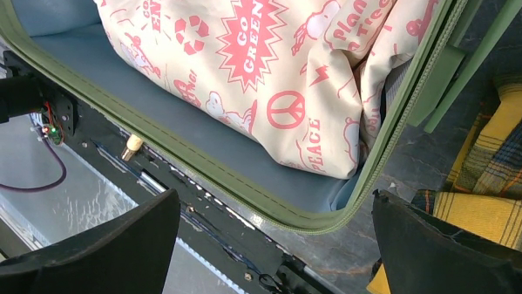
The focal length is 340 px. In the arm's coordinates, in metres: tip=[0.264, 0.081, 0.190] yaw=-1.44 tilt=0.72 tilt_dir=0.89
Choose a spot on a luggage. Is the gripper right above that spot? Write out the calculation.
Luggage: at (49, 16)
Spot straight below the gripper: (349, 134)
Gap right in the picture ~ -0.353 m
Gap up in the picture ~ 0.073 m
Picture right, in the arm's axes = (cos(yaw), sin(yaw)) = (cos(-1.44), sin(-1.44)) = (0.130, -0.991)
Picture up, in the arm's axes = (-sin(yaw), cos(yaw)) = (0.991, 0.130)
Move = gap right * picture right + gap up * picture up = -0.353 * (0.130, -0.991) + 0.073 * (0.991, 0.130) = (0.026, 0.359) m
Goal = tip + move = (0.264, 0.081) + (0.026, 0.359) = (0.290, 0.440) m
Length of the move = sqrt(0.026**2 + 0.359**2) = 0.360 m
Lined up (within 0.02 m)? 0.360 >= 0.02, so no
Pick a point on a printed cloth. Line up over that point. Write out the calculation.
Printed cloth: at (256, 33)
Spot straight below the gripper: (349, 134)
Gap right in the picture ~ -0.076 m
Gap up in the picture ~ 0.061 m
Picture right, in the arm's axes = (cos(yaw), sin(yaw)) = (cos(-1.44), sin(-1.44)) = (0.130, -0.991)
Picture up, in the arm's axes = (-sin(yaw), cos(yaw)) = (0.991, 0.130)
Move = gap right * picture right + gap up * picture up = -0.076 * (0.130, -0.991) + 0.061 * (0.991, 0.130) = (0.051, 0.083) m
Goal = tip + move = (0.264, 0.081) + (0.051, 0.083) = (0.315, 0.164) m
Length of the move = sqrt(0.051**2 + 0.083**2) = 0.097 m
Lined up to begin with (within 0.02 m)? 0.097 >= 0.02, so no
